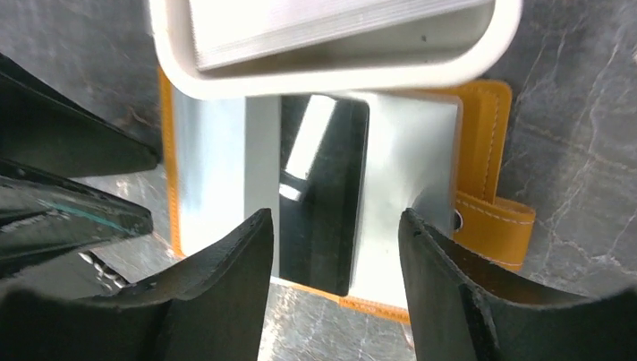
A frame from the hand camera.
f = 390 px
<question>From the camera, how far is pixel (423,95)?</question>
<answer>Roughly 13.3 cm.</answer>
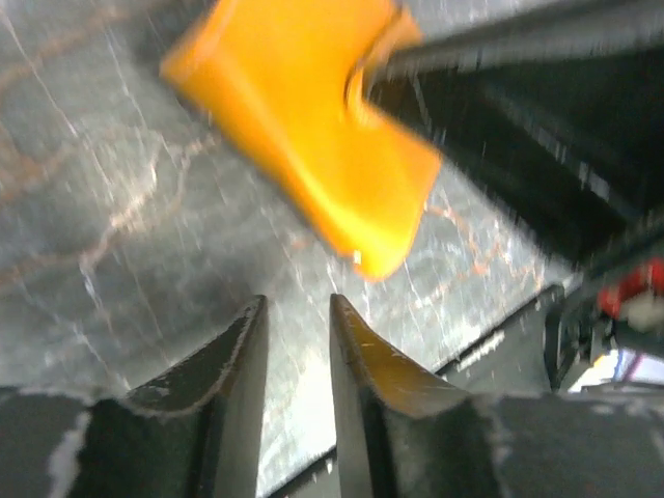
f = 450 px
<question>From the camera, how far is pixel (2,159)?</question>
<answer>Roughly 9.7 cm.</answer>
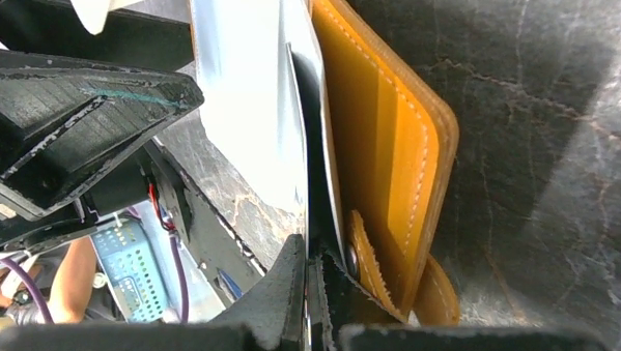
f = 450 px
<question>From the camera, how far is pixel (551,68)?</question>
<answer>Roughly 7.8 cm.</answer>
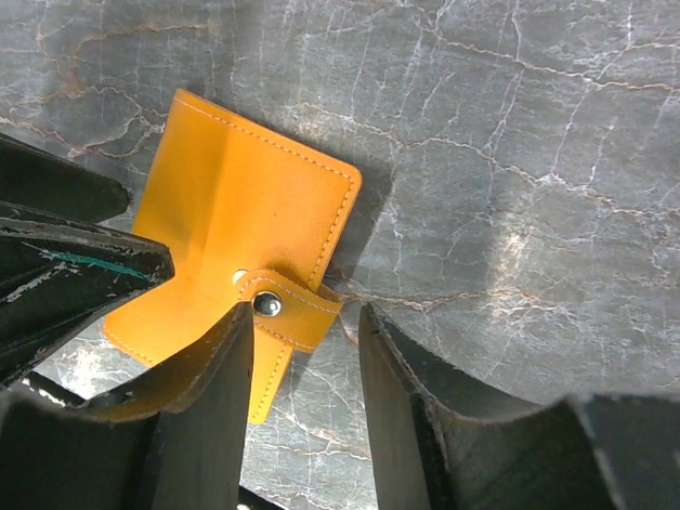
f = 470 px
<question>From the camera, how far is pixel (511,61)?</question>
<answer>Roughly 15.0 cm.</answer>
